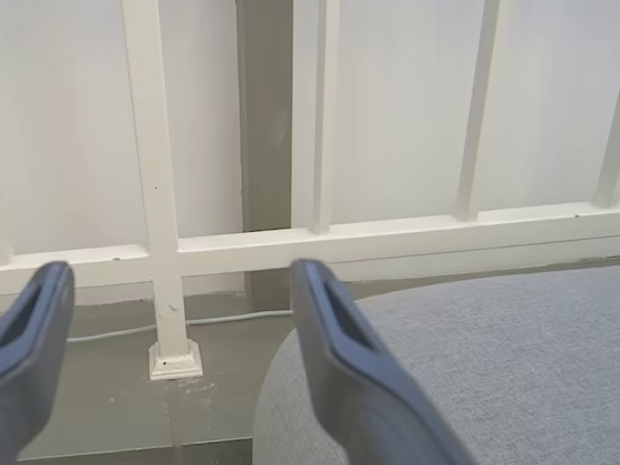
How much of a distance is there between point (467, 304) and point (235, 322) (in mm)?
500

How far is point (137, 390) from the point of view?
700mm

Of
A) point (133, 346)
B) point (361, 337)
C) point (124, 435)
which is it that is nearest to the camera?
point (361, 337)

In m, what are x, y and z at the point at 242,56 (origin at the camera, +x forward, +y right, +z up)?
(0.783, -0.095, 0.251)

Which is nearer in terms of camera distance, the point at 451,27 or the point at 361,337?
the point at 361,337

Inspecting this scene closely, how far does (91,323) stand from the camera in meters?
0.831

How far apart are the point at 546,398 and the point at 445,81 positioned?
698 millimetres

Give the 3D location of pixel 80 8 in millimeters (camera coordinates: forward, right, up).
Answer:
(733, -323, 326)

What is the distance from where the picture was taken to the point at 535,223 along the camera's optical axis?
79.0 centimetres

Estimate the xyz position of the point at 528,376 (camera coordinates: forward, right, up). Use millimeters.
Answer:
(348, 119, -82)

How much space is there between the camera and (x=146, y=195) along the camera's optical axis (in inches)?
24.77

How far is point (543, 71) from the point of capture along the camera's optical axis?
981 mm

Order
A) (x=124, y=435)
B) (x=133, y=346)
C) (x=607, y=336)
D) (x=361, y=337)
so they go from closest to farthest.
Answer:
1. (x=361, y=337)
2. (x=607, y=336)
3. (x=124, y=435)
4. (x=133, y=346)

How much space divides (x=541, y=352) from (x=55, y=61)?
0.715 metres

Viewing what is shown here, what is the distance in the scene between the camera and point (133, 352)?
2.531 feet

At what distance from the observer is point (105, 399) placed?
26.72 inches

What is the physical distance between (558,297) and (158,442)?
443mm

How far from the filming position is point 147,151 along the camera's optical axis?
2.002ft

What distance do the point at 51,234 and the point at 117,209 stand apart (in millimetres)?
123

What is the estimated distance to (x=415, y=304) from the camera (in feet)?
1.399

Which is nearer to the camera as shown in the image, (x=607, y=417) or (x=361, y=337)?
(x=361, y=337)

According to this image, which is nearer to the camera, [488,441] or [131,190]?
[488,441]

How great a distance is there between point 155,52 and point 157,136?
3.63 inches
